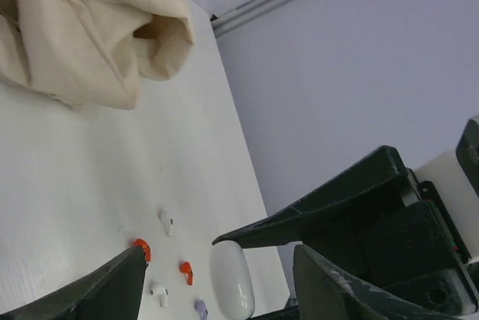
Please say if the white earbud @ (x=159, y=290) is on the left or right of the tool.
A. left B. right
A

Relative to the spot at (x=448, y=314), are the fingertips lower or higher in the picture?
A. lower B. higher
B

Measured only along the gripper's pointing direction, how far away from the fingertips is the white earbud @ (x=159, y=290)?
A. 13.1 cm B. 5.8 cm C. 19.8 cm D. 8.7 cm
D

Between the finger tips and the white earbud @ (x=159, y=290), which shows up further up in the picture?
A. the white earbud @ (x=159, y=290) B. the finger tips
B

